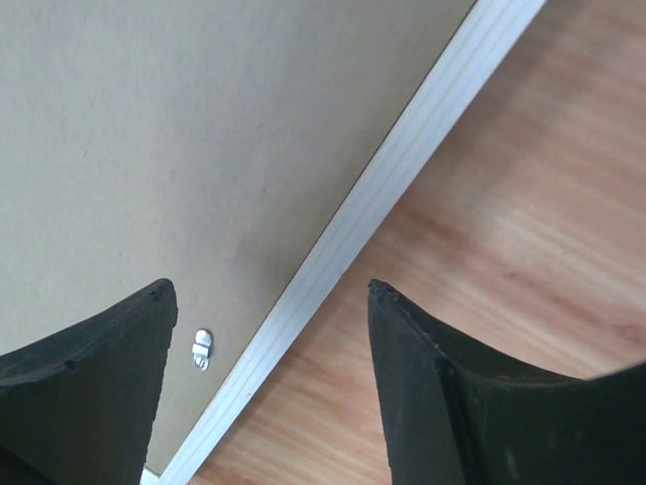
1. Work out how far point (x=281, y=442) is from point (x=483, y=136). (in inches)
7.4in
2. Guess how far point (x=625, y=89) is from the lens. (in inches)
6.7in
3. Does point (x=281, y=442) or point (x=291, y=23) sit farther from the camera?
point (x=281, y=442)
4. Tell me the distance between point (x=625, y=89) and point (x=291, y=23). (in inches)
5.1in
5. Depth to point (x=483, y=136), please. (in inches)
7.1in
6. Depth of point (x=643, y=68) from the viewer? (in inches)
6.6in
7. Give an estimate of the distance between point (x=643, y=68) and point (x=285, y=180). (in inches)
5.5in
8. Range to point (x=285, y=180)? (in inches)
7.6in
